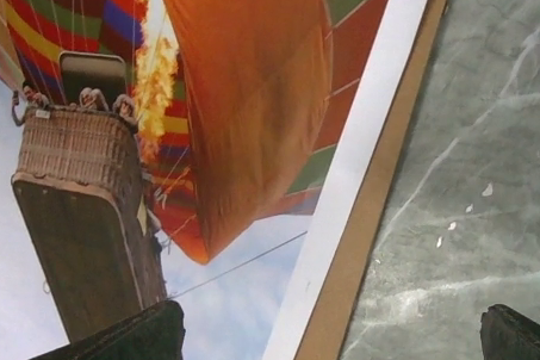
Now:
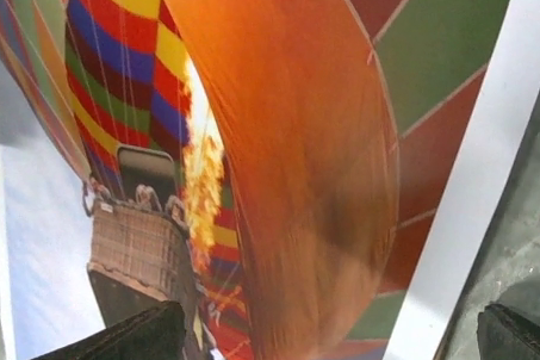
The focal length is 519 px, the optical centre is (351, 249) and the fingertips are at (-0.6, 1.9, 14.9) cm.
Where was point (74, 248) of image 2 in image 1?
out of view
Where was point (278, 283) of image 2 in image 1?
[226, 159]
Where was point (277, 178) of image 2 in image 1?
[229, 69]
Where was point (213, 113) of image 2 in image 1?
[170, 18]
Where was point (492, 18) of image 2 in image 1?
out of view
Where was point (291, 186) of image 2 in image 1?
[242, 74]
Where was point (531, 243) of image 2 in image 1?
[486, 113]
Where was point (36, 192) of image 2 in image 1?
out of view
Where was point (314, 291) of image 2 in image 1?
[259, 159]
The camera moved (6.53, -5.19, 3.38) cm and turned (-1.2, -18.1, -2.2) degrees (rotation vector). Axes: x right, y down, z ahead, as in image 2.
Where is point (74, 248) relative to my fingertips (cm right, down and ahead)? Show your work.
Match in image 1: out of view, so can't triangulate
Estimated depth: about 29.0 cm
Right of the camera = (x - centre x) * depth / focal length = (74 - 351) * 29.0 / 519 = -15.5 cm
Down from the camera = (y - centre y) * depth / focal length = (248 - 249) * 29.0 / 519 = -0.1 cm
From the fingertips = (right, down, depth) - fingertips = (-15.5, -0.1, 29.0) - (-0.6, 1.9, 14.9) = (-14.9, -2.0, 14.1) cm
Would the fingertips close on that exact spot? no
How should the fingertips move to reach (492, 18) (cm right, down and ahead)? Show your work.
Match in image 1: out of view, so can't triangulate
Estimated depth: about 12.9 cm
Right of the camera = (x - centre x) * depth / focal length = (492 - 351) * 12.9 / 519 = 3.5 cm
Down from the camera = (y - centre y) * depth / focal length = (18 - 249) * 12.9 / 519 = -5.7 cm
From the fingertips = (right, down, depth) - fingertips = (3.5, -5.7, 12.9) - (-0.6, 1.9, 14.9) = (4.1, -7.6, -2.0) cm
Would the fingertips close on that exact spot? no
